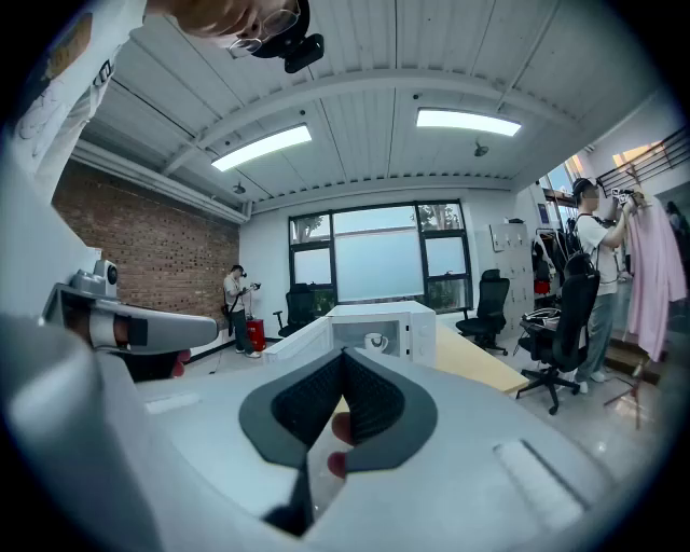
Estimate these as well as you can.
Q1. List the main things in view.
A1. Gripper jaws, people, office chairs, mug, white microwave-like box, table, windows, ceiling lights, pink garment, lockers

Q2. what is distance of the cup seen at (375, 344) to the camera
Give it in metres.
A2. 0.66

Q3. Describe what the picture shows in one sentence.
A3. A fisheye view past a gripper's dark jaws shows a bright room with a white microwave-like box, office chairs, a brick wall, windows and several people.

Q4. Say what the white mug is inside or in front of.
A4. The white mug is at the front of the white microwave-like box.

